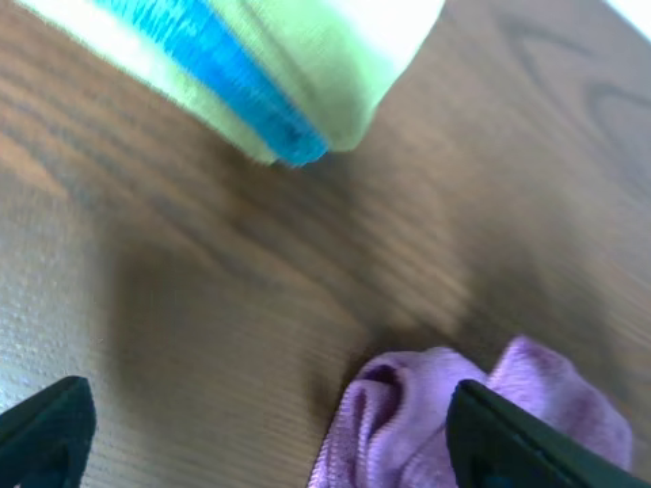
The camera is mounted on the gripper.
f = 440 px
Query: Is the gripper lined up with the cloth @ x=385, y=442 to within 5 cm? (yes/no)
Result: No.
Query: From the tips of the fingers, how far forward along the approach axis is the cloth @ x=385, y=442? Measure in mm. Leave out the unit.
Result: 67
